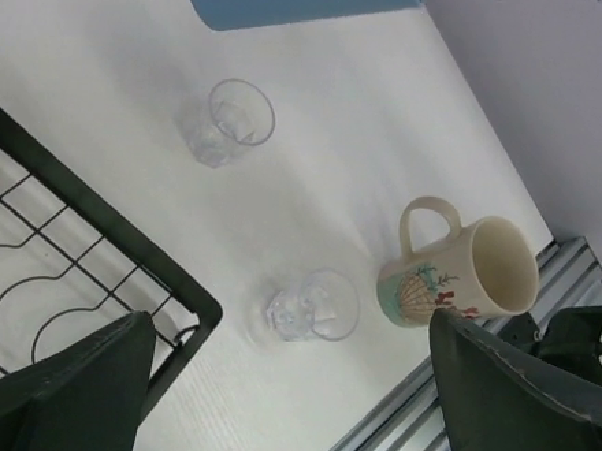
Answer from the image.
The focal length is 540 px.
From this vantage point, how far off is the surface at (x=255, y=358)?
Roughly 47.8 cm
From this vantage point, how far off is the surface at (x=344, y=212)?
Roughly 58.8 cm
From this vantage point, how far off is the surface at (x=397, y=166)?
Roughly 65.7 cm
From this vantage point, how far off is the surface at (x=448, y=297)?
Roughly 49.5 cm
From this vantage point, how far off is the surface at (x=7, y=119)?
Roughly 36.6 cm
